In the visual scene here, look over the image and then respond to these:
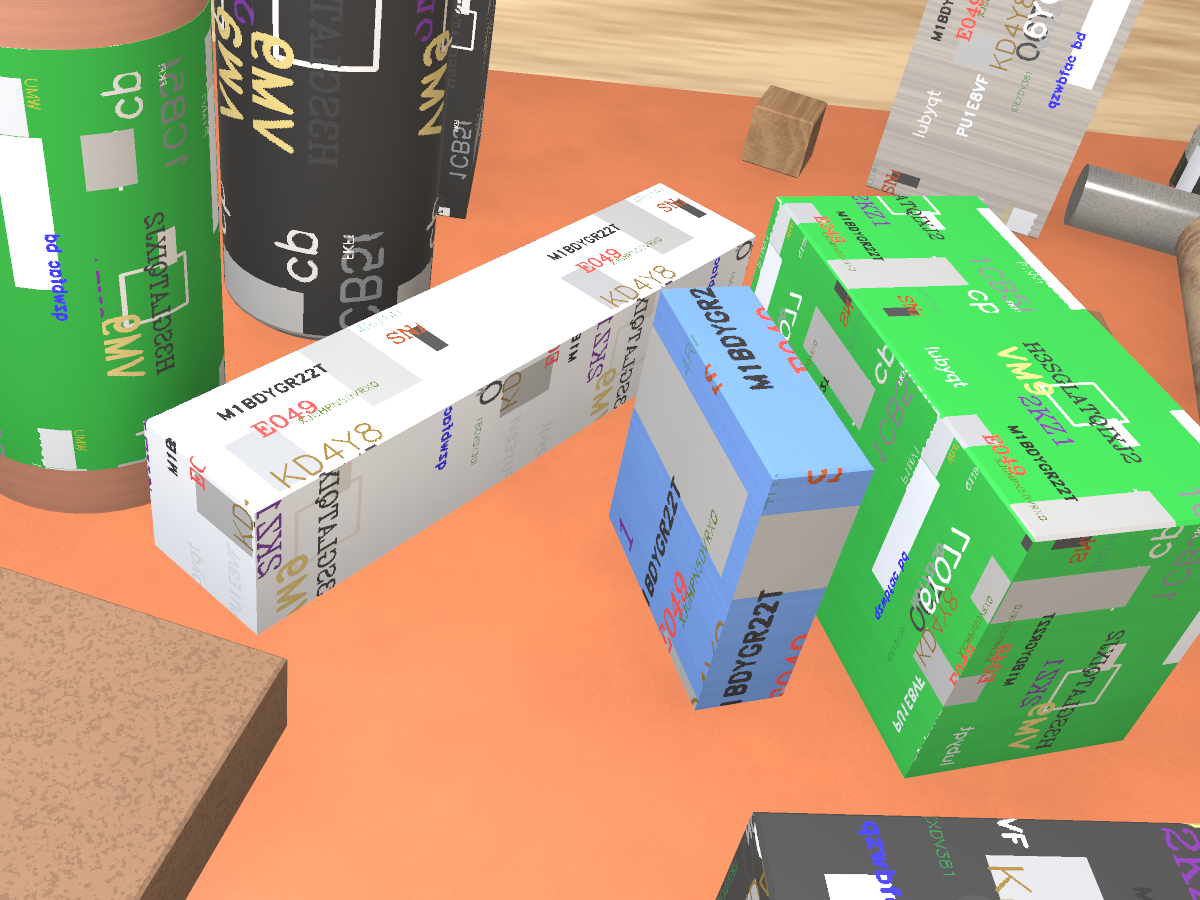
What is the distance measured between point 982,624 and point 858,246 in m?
0.11

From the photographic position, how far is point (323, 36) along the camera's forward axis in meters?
0.32

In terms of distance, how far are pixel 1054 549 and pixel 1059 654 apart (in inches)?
1.59

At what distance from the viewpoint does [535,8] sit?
0.59m

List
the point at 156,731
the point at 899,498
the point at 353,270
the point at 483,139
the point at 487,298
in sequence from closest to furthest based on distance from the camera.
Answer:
the point at 156,731
the point at 899,498
the point at 487,298
the point at 353,270
the point at 483,139

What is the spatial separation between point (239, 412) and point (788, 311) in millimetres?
145

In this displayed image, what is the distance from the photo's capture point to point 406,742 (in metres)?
0.28

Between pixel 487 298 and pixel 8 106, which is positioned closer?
pixel 8 106

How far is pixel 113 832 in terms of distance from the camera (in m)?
0.23

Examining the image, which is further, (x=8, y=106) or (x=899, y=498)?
(x=899, y=498)

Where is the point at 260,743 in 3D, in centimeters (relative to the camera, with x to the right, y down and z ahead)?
(-7.2, 6.2, 26.4)

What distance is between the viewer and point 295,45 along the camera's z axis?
1.066ft

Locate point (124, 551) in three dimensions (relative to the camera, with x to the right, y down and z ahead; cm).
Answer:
(-11.9, 2.5, 31.2)

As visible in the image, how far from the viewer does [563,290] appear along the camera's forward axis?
35.7 cm

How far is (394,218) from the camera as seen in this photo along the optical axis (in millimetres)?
367

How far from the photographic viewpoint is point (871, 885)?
20.6cm

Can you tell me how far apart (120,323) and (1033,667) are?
222 mm

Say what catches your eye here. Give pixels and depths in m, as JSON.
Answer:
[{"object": "block", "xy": [783, 131], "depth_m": 0.519}]
